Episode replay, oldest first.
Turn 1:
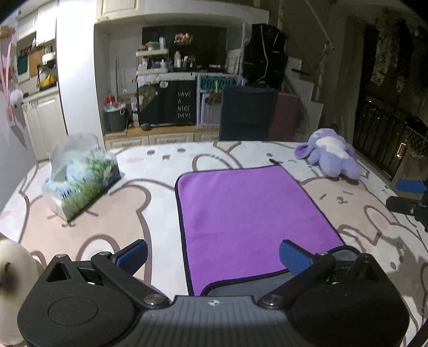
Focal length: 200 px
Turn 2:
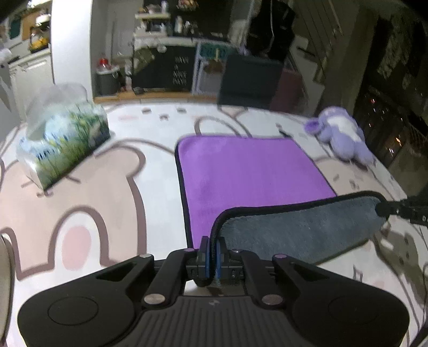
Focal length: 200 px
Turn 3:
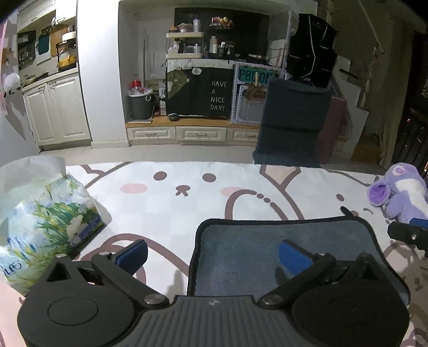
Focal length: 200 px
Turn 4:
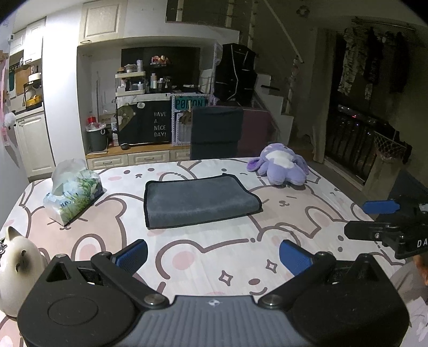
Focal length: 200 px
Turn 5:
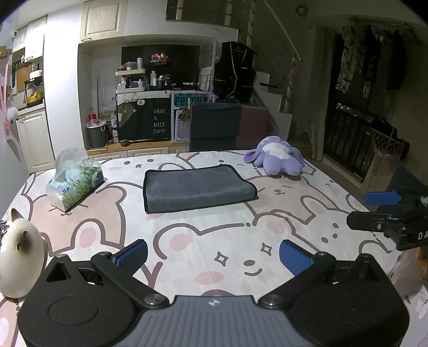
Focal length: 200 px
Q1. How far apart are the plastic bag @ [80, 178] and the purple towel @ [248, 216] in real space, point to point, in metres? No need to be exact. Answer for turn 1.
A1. Roughly 0.33 meters.

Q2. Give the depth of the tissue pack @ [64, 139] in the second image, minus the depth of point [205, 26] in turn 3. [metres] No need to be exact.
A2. -1.06 meters.

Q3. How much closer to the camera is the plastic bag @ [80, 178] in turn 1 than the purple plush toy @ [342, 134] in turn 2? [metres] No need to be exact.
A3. 0.11 meters.

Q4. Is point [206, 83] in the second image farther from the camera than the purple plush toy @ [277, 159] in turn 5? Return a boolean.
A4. True

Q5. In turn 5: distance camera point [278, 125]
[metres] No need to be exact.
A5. Roughly 2.45 meters.

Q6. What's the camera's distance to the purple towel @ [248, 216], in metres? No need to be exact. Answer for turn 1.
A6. Roughly 0.36 meters.

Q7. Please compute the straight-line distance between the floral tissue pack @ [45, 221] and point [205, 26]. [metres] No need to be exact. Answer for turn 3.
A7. Roughly 1.90 meters.

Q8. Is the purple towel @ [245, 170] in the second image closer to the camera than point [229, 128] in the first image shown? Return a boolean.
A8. True

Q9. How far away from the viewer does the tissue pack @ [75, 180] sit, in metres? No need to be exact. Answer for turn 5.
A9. Roughly 0.44 meters.

